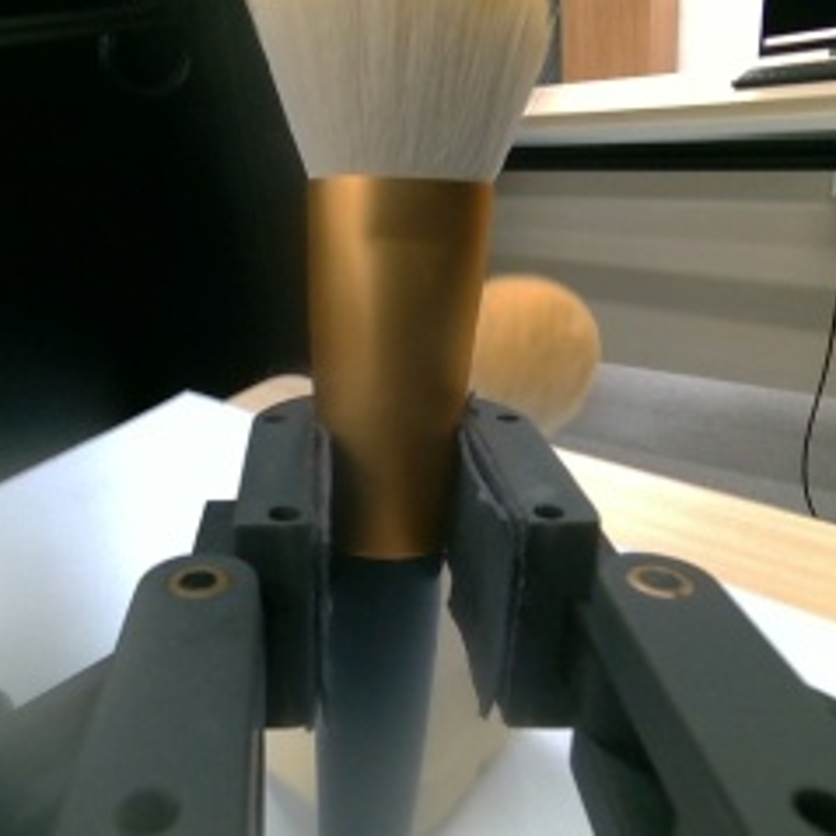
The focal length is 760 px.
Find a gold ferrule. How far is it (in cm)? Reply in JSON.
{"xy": [397, 267], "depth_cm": 7.5}
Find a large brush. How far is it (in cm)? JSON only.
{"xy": [400, 71], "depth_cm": 7.2}
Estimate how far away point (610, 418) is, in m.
1.567
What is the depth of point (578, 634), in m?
0.070
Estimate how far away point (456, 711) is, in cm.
24.0
